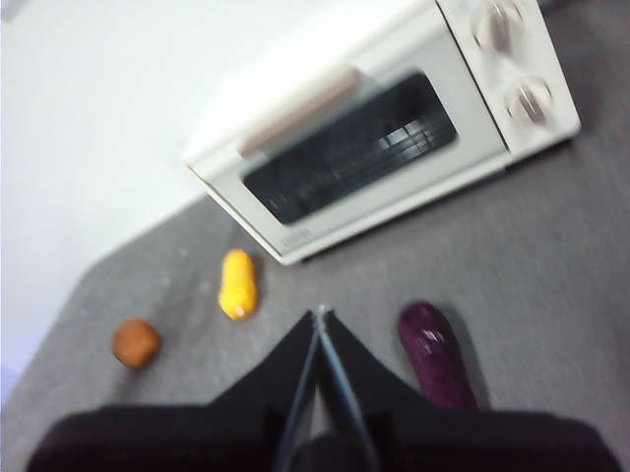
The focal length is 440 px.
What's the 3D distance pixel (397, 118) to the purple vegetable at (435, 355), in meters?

0.219 meters.

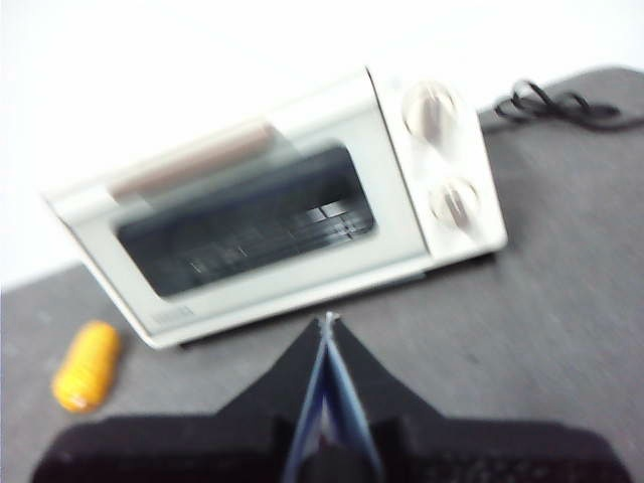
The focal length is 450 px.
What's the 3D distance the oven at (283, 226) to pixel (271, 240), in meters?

0.018 meters.

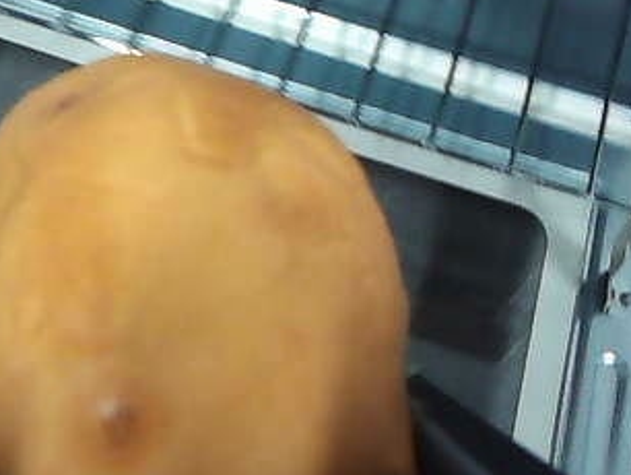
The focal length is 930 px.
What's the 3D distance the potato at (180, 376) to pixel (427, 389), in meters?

0.051 meters.

